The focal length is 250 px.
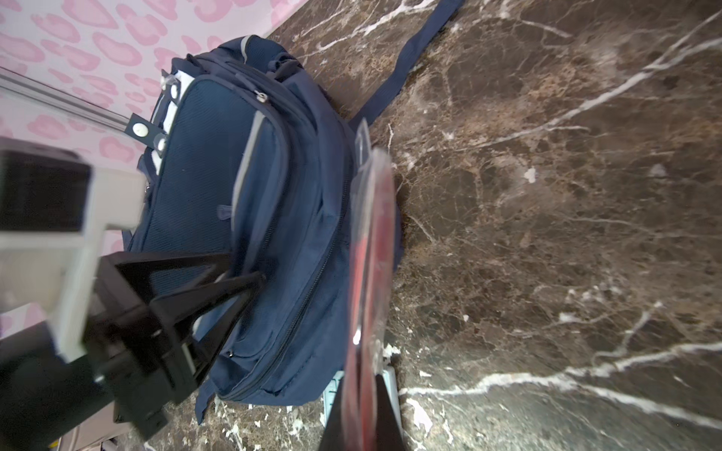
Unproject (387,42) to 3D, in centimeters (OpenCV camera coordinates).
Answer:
(3.4, -20.3, 29.9)

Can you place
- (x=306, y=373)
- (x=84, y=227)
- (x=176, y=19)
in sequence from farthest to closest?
(x=176, y=19), (x=306, y=373), (x=84, y=227)

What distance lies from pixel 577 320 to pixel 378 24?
1.135 feet

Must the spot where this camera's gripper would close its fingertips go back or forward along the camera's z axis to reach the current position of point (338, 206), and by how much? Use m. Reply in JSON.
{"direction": "forward", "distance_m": 0.100}

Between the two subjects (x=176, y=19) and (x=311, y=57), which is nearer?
(x=311, y=57)

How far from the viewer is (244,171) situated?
0.727 feet

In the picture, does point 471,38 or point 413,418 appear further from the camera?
point 471,38

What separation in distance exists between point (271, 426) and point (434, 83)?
41.4cm

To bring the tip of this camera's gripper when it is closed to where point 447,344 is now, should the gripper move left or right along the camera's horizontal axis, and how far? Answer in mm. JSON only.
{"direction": "right", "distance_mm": 77}

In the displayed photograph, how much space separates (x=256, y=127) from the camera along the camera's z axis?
0.21m

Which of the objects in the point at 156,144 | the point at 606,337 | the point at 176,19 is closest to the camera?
the point at 606,337

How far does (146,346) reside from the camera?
141 millimetres

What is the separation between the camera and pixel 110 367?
0.390 ft

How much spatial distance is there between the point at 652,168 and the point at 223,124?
0.33 meters

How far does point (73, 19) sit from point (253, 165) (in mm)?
556

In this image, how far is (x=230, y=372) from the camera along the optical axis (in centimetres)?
23.6

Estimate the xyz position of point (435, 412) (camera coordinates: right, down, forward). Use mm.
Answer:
(65, 147, 213)

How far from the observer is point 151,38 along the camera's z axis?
1.587 feet

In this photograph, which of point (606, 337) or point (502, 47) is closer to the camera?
point (606, 337)

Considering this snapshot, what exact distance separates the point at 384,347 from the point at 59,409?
213mm

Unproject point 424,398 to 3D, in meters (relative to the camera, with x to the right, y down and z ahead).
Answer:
(0.057, 0.140, 0.219)

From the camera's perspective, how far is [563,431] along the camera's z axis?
16.9cm

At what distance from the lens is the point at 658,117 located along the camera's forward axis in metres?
0.17

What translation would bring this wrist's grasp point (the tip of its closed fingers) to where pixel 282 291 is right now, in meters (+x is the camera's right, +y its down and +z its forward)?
(-0.062, 0.000, 0.115)

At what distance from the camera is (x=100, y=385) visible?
0.13 meters

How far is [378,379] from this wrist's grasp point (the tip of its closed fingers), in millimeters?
12

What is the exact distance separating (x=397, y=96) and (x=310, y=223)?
0.17 m
